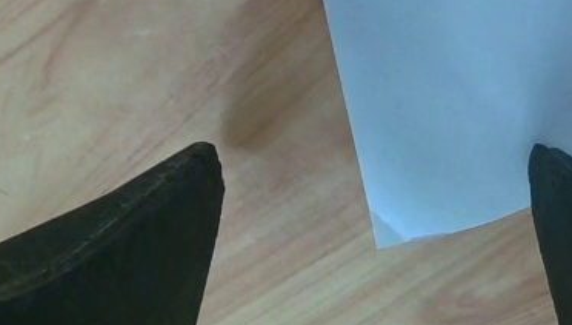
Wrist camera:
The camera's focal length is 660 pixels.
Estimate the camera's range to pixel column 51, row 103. 16.7 cm
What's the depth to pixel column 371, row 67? 14.4 cm
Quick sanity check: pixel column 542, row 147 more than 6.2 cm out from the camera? Yes
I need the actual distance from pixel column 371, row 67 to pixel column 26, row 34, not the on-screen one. 8.0 cm
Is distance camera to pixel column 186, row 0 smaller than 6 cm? No
